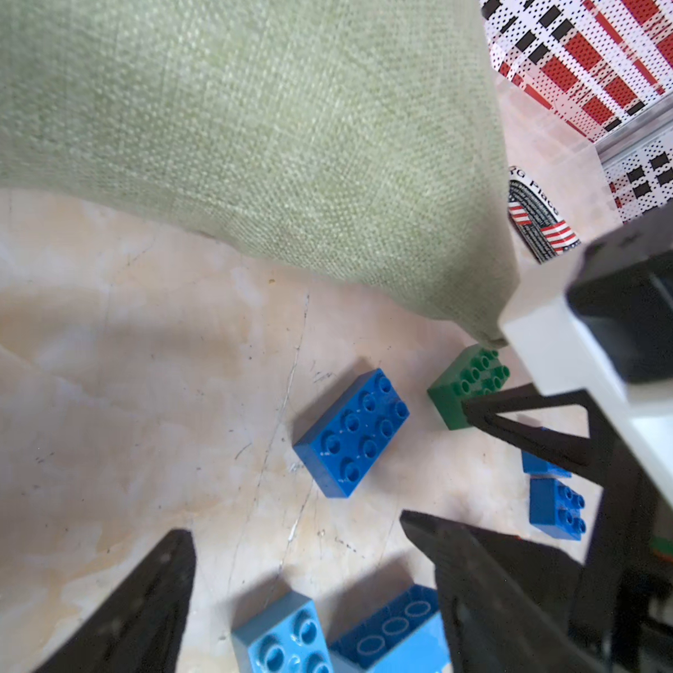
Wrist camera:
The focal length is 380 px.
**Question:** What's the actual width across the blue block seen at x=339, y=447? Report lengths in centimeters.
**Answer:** Roughly 3.5 cm.

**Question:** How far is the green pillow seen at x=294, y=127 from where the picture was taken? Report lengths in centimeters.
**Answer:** About 10.9 cm.

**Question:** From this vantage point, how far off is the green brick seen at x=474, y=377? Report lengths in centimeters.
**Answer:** I'd estimate 26.2 cm.

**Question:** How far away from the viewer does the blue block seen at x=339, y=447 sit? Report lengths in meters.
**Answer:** Somewhere near 0.188 m.

